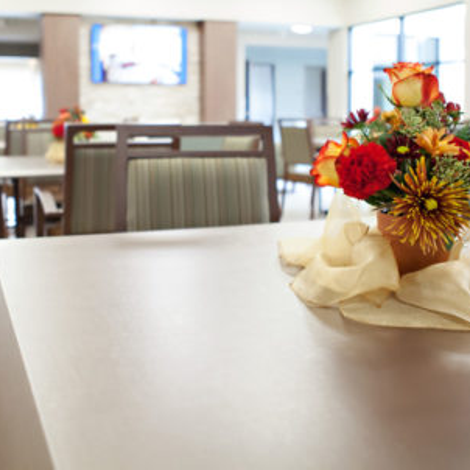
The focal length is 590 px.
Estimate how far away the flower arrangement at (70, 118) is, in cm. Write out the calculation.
Edges: (51, 132), (93, 132)
Real size ≈ 24.3 cm
Size in the image = 93 − 51 = 42 px
Depth = focal length × real size / size in the image = 590 × 24.3 / 42 = 341.4 cm
